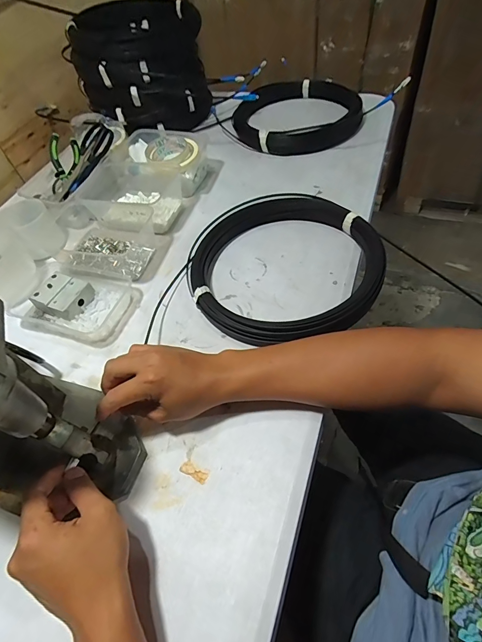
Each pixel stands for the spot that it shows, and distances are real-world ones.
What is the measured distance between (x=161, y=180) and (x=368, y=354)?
0.518m

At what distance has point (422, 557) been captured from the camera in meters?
0.357

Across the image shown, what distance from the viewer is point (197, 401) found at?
378 millimetres

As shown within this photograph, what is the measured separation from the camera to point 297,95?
0.870 m

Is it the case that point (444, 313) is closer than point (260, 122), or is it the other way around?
point (260, 122)

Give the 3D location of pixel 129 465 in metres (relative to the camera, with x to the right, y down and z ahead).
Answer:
(-0.124, 0.161, 0.386)

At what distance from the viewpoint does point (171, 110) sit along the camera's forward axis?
79.2cm

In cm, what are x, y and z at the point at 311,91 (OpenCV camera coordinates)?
(17.1, -55.6, 86.2)

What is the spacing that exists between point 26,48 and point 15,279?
25.44 inches

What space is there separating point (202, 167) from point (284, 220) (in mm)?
233

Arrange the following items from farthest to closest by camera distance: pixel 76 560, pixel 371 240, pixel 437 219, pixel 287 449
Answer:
pixel 437 219
pixel 371 240
pixel 287 449
pixel 76 560

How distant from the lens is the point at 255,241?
591mm

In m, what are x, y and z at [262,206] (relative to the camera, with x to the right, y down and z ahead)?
(0.037, -0.193, 0.594)

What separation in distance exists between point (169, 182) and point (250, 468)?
0.531m

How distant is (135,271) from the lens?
588 millimetres

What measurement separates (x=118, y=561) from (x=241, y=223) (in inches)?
19.39

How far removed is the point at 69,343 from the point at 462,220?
5.503ft

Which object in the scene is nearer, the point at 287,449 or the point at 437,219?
the point at 287,449

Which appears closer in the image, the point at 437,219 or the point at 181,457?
the point at 181,457

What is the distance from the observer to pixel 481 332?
0.344 metres

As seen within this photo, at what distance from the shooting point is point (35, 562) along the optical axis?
0.893ft

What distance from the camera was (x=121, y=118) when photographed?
796 millimetres

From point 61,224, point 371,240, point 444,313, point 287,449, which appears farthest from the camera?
point 444,313
